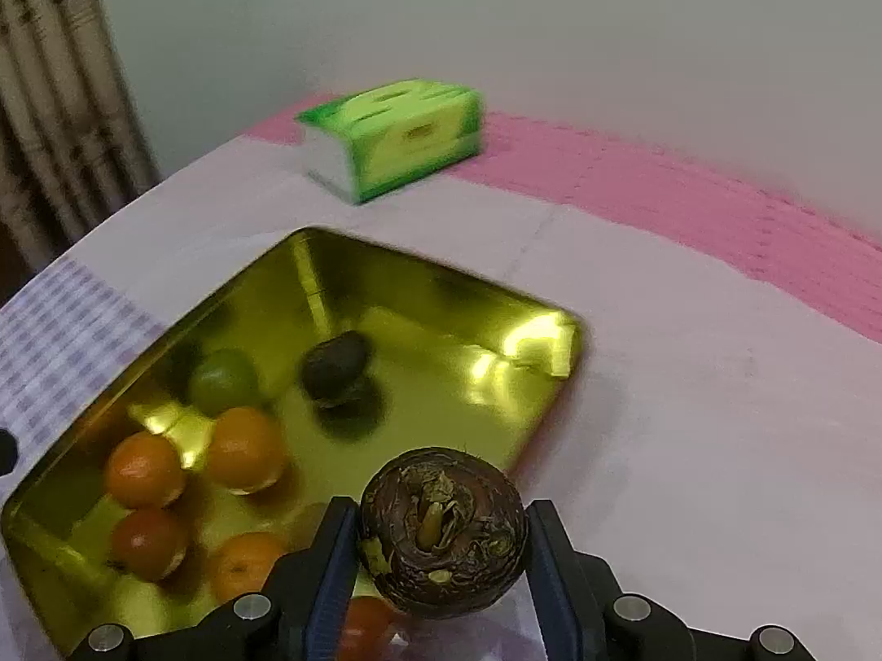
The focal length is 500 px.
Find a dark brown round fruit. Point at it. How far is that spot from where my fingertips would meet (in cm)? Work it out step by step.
Where the fingertips would meet: at (443, 520), depth ≈ 12.9 cm
Dark brown round fruit: at (444, 534), depth ≈ 10.3 cm
Forward = object depth − fingertip depth = 10.3 − 12.9 = -2.6 cm
Right of the fingertips ≈ 0.0 cm
Down from the fingertips ≈ -0.4 cm
Total distance = √(forward² + right² + down²) = √((-2.6)² + 0.0² + (-0.4)²) = 2.6 cm
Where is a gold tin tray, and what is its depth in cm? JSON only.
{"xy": [471, 365], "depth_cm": 25.9}
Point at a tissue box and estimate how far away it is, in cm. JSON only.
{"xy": [385, 137], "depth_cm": 35.2}
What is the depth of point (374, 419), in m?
0.242
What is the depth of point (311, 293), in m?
0.298
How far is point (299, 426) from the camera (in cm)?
24.2
